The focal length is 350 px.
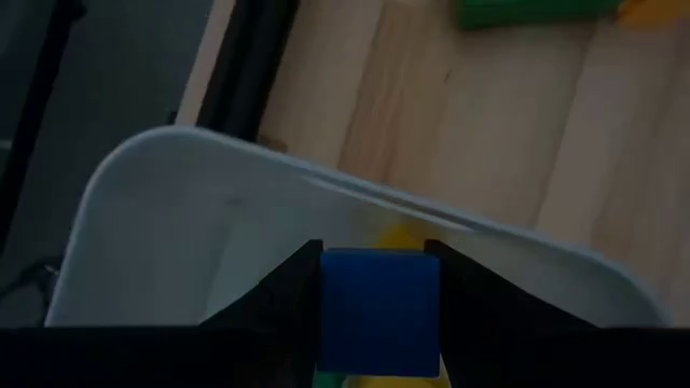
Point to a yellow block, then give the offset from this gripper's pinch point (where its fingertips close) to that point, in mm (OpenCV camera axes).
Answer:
[398, 234], offset (11, -3, 38)

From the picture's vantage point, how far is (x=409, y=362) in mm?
82

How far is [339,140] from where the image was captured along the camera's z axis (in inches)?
6.24

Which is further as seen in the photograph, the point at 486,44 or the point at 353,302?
the point at 486,44

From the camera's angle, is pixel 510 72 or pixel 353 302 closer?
pixel 353 302

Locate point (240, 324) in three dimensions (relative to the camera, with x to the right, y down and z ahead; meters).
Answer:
(-0.018, 0.021, 0.058)

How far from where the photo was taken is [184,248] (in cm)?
13.3

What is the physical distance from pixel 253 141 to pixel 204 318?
0.277ft

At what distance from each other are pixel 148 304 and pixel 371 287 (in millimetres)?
85

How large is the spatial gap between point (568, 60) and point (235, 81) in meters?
0.145

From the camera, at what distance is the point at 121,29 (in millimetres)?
992

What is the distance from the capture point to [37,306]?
1.007m

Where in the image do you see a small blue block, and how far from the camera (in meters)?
(380, 322), 0.083 meters

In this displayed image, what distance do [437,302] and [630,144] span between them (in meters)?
0.126

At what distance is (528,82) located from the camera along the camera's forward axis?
0.151 metres

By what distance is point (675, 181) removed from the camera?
14.5 cm

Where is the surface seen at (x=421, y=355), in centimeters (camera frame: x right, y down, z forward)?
(1.7, 3.7, 8.2)

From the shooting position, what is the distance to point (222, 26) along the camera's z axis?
0.518 feet
